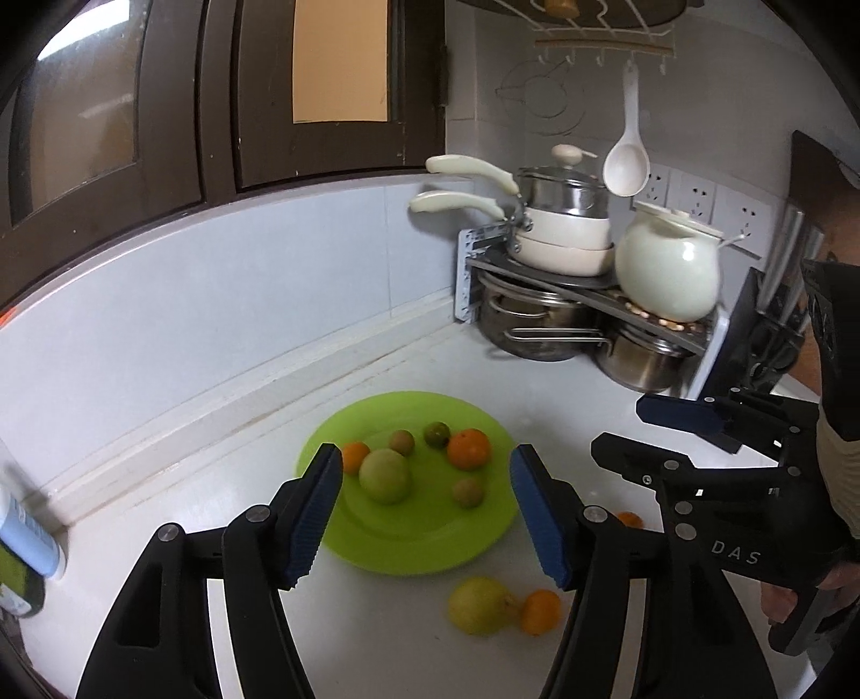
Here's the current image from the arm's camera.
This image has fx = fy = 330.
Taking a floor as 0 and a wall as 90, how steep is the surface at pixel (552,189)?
~86 degrees
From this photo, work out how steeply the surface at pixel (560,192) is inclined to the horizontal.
~85 degrees
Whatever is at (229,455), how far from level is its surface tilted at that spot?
~0 degrees
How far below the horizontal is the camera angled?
~33 degrees
